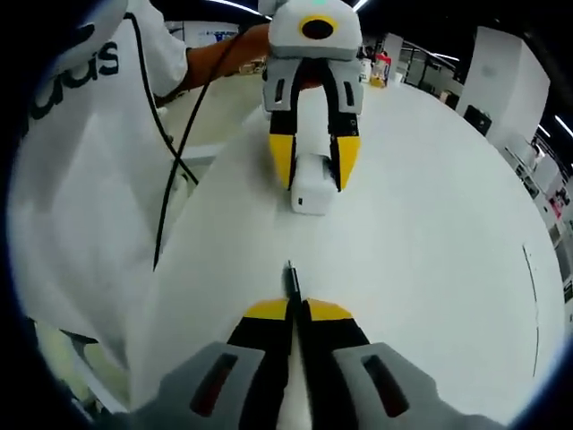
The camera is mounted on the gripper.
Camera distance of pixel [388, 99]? About 51.4 cm from the camera.
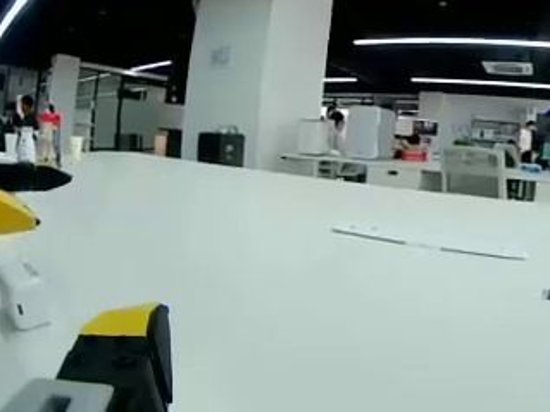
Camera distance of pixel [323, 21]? About 372.1 cm from the camera.
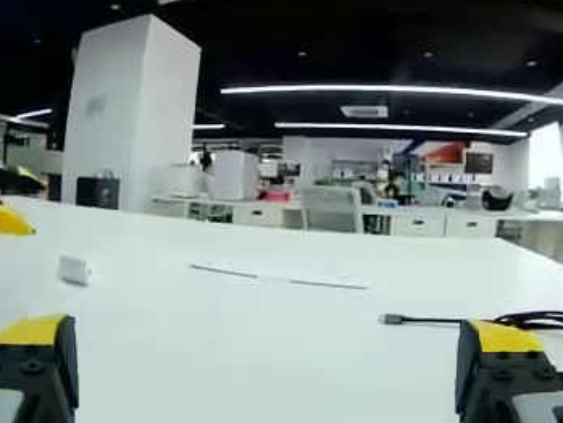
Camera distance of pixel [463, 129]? About 533.1 cm from the camera.
